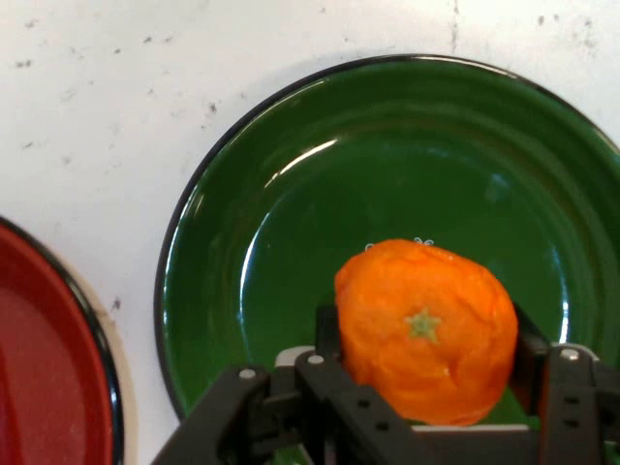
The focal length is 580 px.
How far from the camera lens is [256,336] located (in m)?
0.29

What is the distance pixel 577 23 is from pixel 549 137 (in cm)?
7.4

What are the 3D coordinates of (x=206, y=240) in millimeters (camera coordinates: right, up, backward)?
(-51, -4, -288)

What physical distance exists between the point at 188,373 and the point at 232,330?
31 millimetres

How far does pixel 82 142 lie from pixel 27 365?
0.12 meters

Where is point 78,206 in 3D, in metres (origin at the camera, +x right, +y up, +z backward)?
(-0.124, 0.013, -0.316)

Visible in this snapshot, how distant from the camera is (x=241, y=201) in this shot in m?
0.30

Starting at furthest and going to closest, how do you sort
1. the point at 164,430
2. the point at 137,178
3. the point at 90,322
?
the point at 137,178
the point at 164,430
the point at 90,322

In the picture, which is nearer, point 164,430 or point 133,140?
point 164,430

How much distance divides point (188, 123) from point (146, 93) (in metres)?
0.03

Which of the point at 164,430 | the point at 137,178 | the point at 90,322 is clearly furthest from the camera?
the point at 137,178

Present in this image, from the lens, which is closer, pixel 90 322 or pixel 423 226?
pixel 90 322

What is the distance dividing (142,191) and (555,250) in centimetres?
21.1

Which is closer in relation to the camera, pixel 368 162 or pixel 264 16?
pixel 368 162

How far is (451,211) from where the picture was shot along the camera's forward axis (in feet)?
0.96

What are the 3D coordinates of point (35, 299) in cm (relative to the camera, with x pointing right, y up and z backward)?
(-13.6, -3.4, -29.2)

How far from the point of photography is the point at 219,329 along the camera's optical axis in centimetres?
28.7

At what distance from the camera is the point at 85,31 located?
0.34 m

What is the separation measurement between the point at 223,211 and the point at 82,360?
9.7 cm

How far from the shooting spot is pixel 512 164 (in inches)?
11.44

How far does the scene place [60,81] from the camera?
33.2 cm

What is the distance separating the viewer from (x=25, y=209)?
319 mm

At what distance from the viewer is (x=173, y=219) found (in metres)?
0.28
